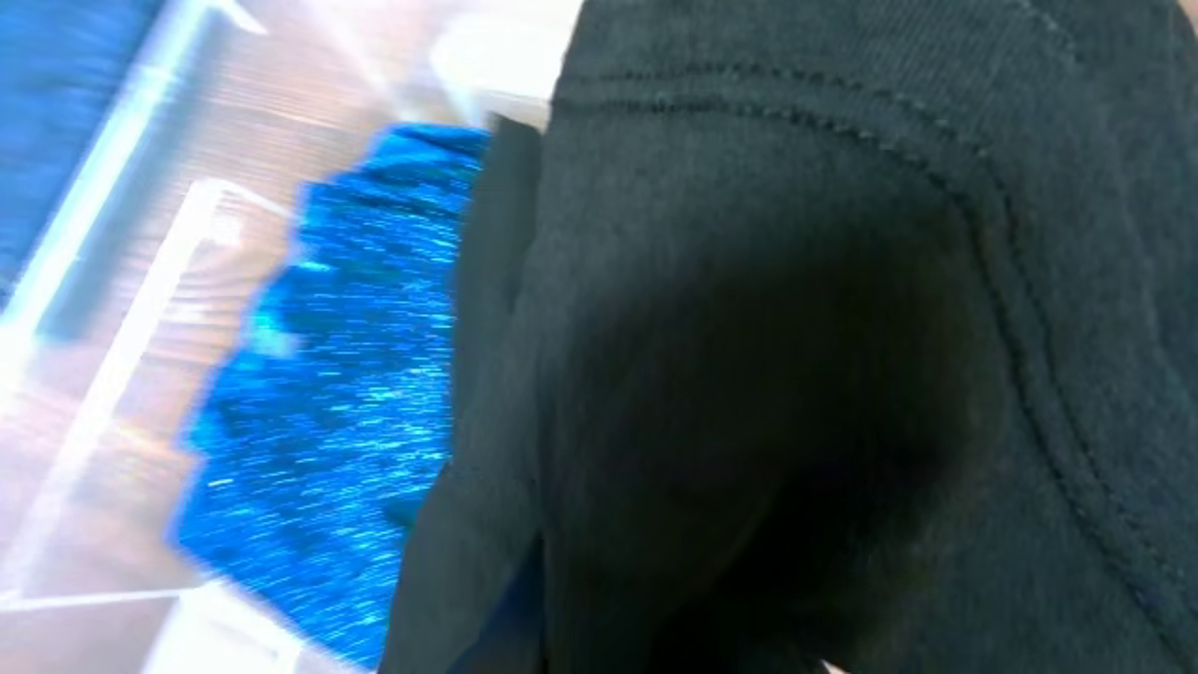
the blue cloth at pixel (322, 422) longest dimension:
24 centimeters
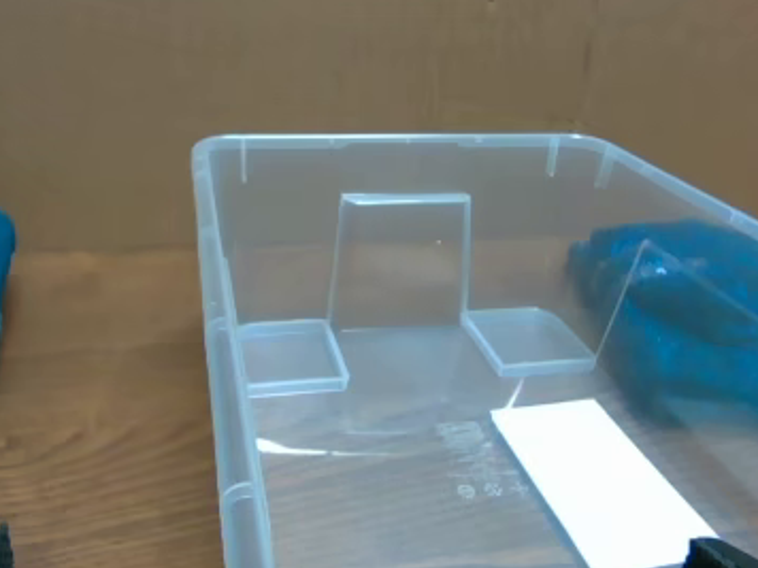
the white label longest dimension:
12 centimeters
